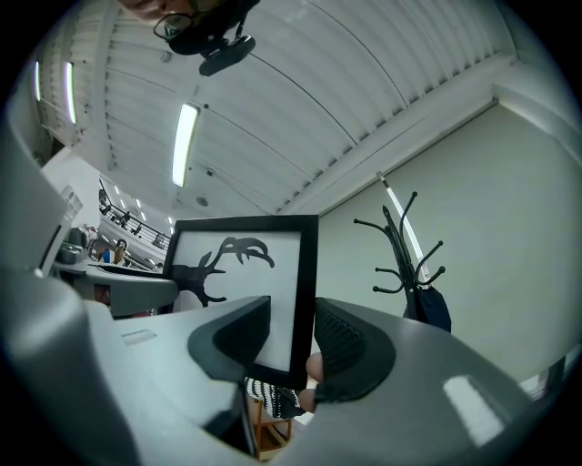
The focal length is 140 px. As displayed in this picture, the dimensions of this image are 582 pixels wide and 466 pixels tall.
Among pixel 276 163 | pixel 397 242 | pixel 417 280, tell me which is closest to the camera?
pixel 417 280

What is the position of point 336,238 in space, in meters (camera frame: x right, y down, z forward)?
(0.463, 0.095, 1.459)

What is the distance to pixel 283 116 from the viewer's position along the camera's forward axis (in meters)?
1.154

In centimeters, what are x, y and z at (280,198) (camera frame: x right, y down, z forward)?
(-20.2, -47.4, 210.6)

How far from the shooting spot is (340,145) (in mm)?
1358

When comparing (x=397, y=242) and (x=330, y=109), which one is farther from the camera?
(x=330, y=109)

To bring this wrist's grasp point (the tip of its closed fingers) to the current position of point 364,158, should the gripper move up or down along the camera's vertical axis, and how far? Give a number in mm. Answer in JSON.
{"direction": "up", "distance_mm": 793}

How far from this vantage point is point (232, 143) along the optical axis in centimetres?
140.1

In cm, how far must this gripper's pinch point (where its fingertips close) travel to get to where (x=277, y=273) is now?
2.0

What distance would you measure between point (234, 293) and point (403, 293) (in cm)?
105.7

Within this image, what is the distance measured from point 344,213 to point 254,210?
5.060 feet

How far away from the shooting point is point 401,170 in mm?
1073

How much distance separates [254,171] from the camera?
1722 millimetres

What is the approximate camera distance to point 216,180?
1864 mm

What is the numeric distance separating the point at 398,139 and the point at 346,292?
1522 millimetres

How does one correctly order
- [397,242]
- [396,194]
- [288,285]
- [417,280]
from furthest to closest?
1. [396,194]
2. [397,242]
3. [417,280]
4. [288,285]

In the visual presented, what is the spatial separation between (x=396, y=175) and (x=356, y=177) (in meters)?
0.426

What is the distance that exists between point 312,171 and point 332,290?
4.607 feet

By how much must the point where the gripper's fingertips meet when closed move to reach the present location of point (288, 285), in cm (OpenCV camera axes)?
(0.3, -0.5, 0.8)

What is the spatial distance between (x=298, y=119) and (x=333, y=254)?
1.434 meters

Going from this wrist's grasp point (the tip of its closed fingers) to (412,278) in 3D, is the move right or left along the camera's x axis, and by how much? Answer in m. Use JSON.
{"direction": "right", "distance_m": 0.410}

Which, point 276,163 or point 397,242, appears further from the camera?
point 276,163

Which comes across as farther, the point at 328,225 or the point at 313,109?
the point at 328,225

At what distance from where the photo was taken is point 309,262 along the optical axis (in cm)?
11.7

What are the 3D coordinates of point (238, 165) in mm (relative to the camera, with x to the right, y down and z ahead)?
(-721, -844, 1648)

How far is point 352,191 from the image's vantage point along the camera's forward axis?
56.93 inches

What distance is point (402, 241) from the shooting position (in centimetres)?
44.9
